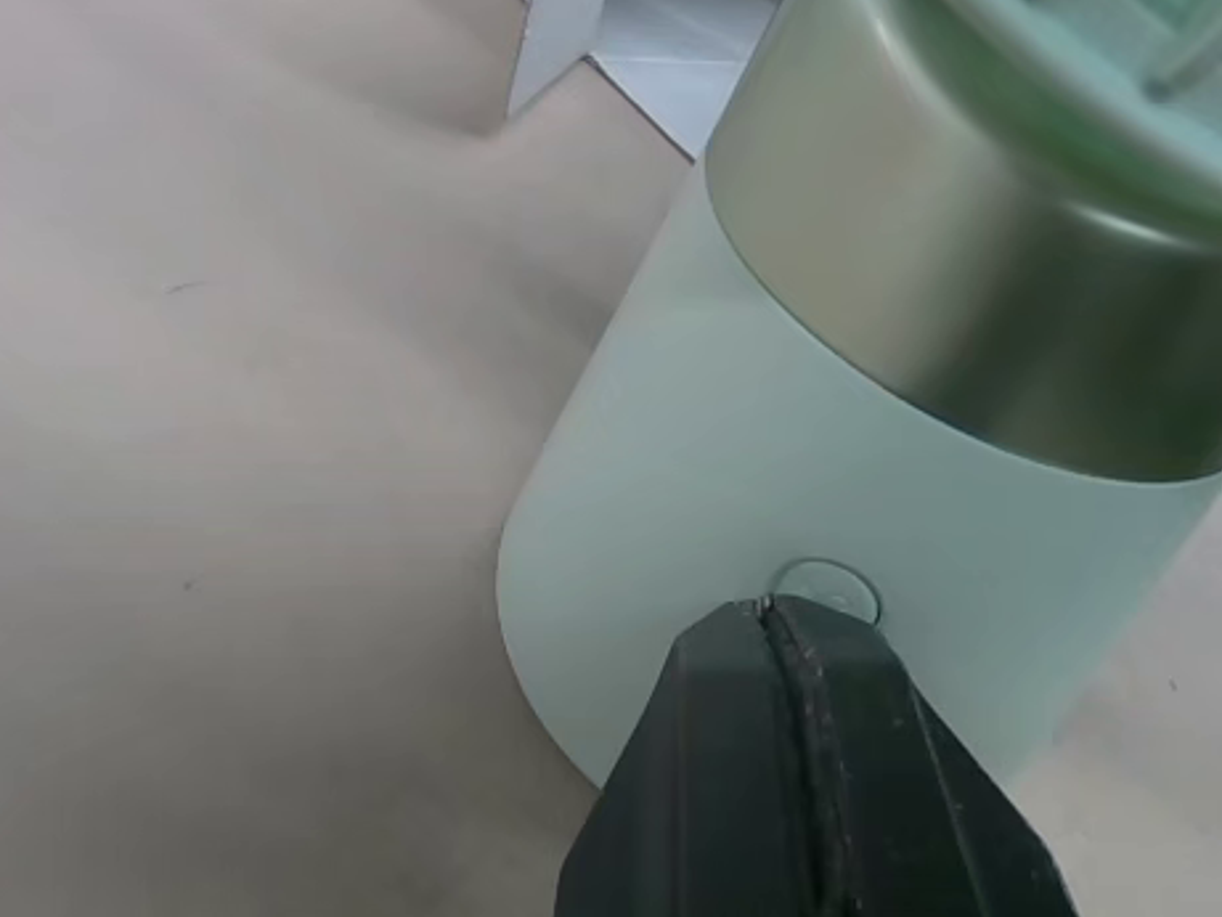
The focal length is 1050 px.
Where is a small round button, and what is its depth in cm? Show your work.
Pixel: (825, 589)
Opposite edges: (777, 571), (881, 600)
Apparent size = sqrt((881 - 777)^2 + (600 - 571)^2) = 108 px
Real size: about 1.0 cm
Depth = focal length * real size / apparent size = 1050 * 1.0 / 108 = 9.7 cm
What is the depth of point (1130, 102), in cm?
6.1
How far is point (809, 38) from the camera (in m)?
0.088
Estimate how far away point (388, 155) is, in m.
0.197
